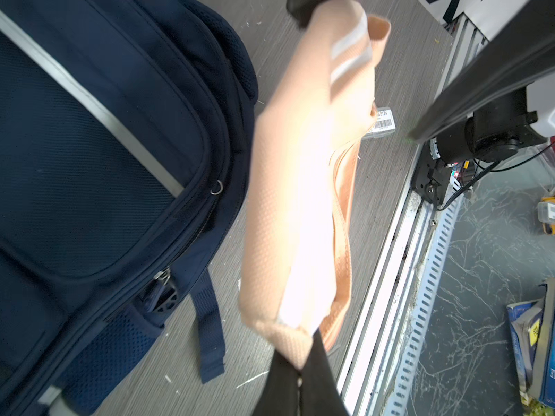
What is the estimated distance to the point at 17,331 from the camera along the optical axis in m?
0.175

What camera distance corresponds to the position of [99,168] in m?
0.182

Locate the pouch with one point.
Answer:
(298, 180)

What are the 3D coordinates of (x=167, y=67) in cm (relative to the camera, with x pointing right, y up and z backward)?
(-9.6, 11.5, -20.9)

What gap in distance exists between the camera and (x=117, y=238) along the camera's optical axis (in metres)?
0.185

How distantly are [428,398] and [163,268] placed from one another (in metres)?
0.432

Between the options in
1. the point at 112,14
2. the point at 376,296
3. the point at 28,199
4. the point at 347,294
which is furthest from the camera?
the point at 376,296

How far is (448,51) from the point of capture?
44.9 centimetres

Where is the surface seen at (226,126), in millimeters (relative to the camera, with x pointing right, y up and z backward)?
(-50, 77, -236)

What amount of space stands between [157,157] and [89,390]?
0.189 m

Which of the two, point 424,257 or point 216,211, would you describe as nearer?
point 216,211

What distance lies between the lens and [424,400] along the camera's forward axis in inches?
13.97

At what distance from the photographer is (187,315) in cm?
27.5

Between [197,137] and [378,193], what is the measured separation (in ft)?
0.946

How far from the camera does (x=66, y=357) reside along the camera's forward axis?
0.191 metres

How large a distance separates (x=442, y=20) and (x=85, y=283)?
743 mm

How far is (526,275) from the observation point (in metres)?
0.449

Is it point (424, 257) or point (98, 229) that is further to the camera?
point (424, 257)
